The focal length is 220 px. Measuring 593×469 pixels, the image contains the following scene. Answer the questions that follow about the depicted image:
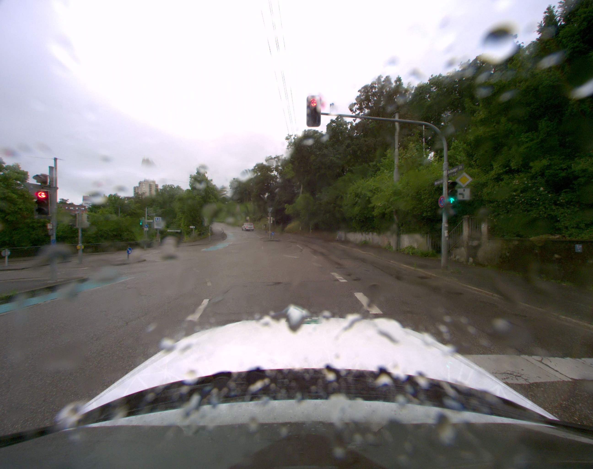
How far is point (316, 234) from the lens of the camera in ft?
118

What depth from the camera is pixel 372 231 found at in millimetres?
19632

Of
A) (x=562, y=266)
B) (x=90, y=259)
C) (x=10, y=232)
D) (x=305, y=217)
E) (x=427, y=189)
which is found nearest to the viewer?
(x=562, y=266)

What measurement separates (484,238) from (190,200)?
3498cm

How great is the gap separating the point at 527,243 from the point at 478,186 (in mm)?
3059

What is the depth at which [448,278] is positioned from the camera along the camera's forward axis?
273 inches

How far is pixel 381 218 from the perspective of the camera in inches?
695

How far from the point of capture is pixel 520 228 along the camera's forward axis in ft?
23.6

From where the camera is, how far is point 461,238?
32.5 ft

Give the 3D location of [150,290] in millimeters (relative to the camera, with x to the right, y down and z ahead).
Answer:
(-4259, 1609, 6300)

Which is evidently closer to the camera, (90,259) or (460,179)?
(460,179)

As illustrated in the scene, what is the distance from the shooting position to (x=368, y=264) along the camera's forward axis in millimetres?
10295

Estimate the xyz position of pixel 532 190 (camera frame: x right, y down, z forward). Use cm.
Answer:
(723, -132, 693)

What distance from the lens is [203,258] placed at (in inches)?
551

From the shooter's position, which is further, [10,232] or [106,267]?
[10,232]

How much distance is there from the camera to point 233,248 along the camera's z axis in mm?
19465

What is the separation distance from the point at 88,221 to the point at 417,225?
67.1 feet

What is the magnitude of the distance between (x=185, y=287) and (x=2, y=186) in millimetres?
27302

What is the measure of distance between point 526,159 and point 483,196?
1.56 metres

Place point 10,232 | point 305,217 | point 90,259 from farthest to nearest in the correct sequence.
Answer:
point 305,217, point 10,232, point 90,259

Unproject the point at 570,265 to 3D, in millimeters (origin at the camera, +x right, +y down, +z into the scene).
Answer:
(7129, 856, 5859)

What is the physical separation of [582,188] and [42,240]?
39.4 m

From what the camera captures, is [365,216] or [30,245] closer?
[365,216]
